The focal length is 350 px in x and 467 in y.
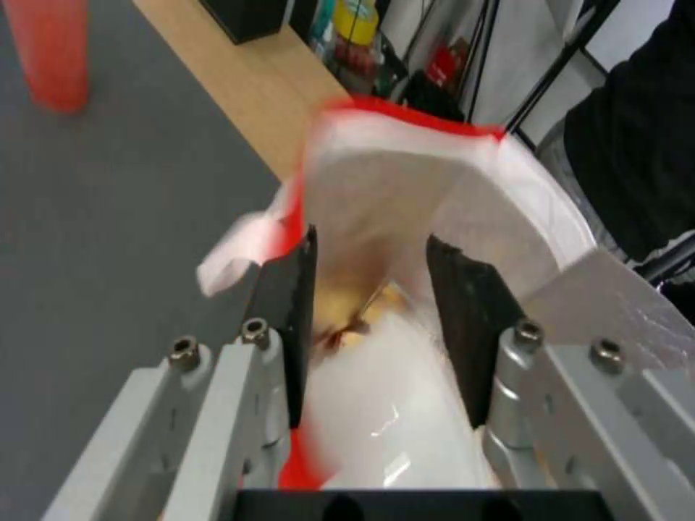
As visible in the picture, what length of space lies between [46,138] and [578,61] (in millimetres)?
2594

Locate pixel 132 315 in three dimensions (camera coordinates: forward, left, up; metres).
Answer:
(0.368, 0.226, -0.044)

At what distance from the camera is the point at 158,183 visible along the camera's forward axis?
0.443 m

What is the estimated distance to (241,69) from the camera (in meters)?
0.607

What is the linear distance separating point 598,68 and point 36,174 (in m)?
2.594

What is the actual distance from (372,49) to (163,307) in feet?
2.591

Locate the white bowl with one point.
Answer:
[394, 412]

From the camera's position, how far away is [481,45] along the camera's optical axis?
7.457ft

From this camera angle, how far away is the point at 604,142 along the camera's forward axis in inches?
27.42

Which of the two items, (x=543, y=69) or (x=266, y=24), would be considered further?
(x=543, y=69)

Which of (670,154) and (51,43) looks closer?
(51,43)

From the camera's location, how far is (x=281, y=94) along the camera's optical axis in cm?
62.7

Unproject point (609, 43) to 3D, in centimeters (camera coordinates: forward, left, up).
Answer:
(198.7, -149.1, 92.2)

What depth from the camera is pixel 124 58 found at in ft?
1.639

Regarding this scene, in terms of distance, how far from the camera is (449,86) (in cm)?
241.0

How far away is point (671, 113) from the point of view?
604mm

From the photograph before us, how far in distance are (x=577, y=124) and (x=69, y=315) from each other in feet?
3.025

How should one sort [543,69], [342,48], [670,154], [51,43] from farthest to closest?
[543,69] > [342,48] > [670,154] > [51,43]

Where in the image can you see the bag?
(406, 120)
